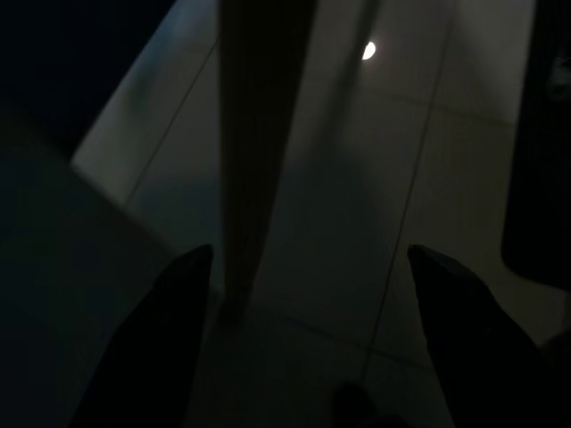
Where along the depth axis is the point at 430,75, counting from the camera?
Somewhere near 34.7 in.
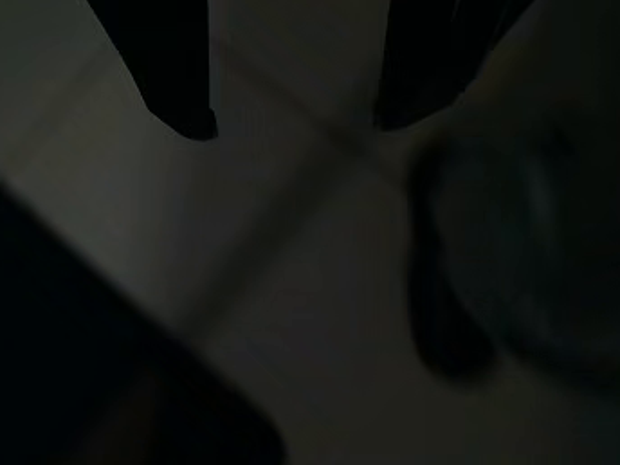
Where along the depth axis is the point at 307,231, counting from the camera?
Somewhere near 25.0 in.
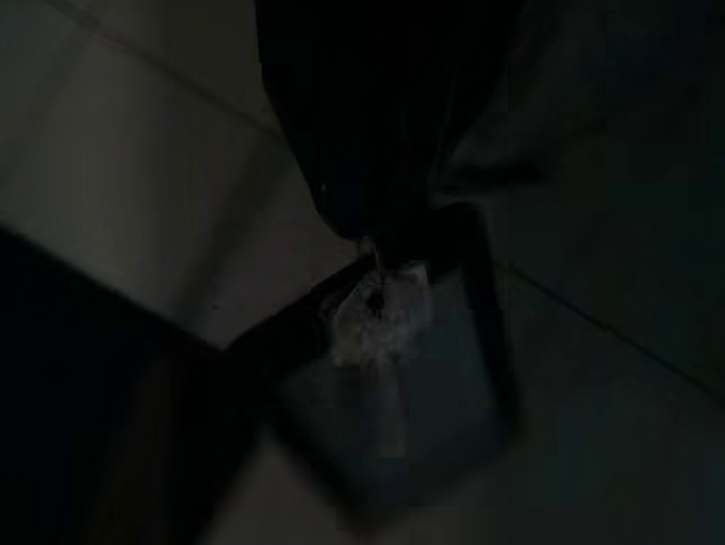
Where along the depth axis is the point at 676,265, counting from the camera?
Somewhere near 29.4 in.
